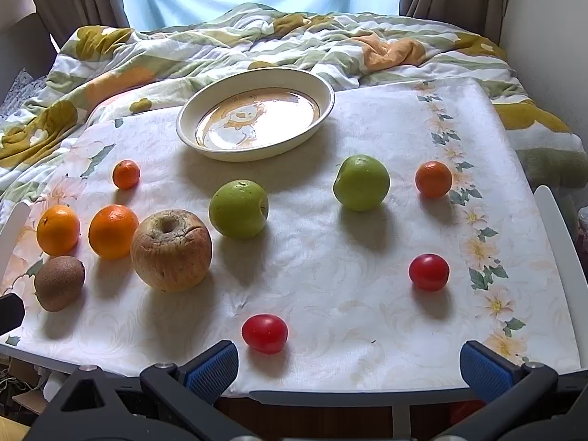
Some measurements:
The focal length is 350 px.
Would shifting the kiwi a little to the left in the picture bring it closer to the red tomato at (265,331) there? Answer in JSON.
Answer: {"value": "no"}
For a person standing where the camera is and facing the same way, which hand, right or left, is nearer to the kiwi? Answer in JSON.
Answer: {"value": "left"}
